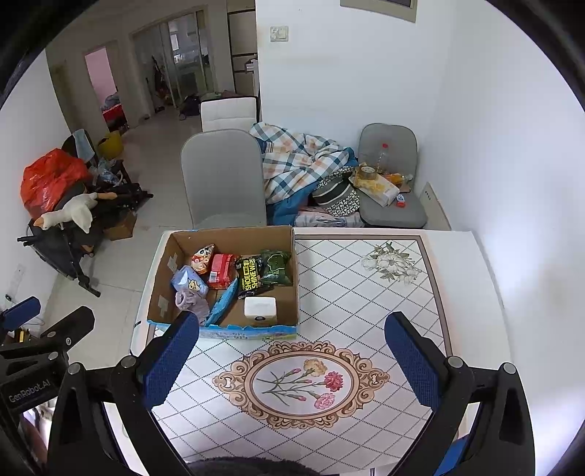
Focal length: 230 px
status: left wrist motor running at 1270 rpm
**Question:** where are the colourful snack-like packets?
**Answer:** in the open cardboard box

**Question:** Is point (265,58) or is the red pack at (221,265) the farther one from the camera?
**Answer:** Point (265,58)

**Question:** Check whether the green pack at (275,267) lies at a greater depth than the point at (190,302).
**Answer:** Yes

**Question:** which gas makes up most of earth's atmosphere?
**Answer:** nitrogen

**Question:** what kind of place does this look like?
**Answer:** it looks like a room in a home, with a table pushed up near white walls.

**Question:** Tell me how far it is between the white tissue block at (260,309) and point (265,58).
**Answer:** Roughly 116.6 centimeters

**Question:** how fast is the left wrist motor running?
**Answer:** it's running at 1270 rpm.

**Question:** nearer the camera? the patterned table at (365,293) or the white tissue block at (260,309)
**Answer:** The white tissue block

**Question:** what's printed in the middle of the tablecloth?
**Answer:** there's an ornate brown oval frame with pink and red flowers inside it.

